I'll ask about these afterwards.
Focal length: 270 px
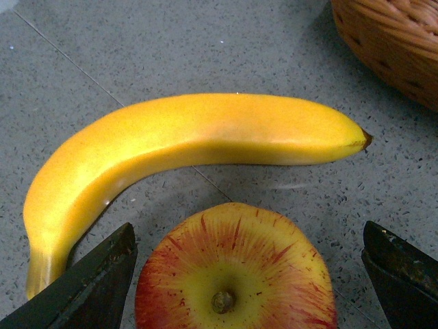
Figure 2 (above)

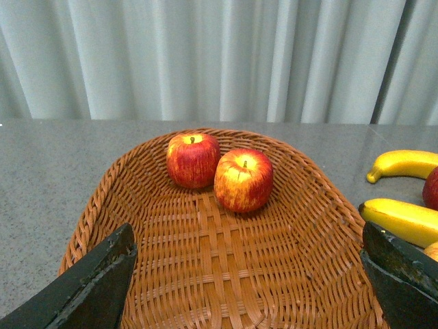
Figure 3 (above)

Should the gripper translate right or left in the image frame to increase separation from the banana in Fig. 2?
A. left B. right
B
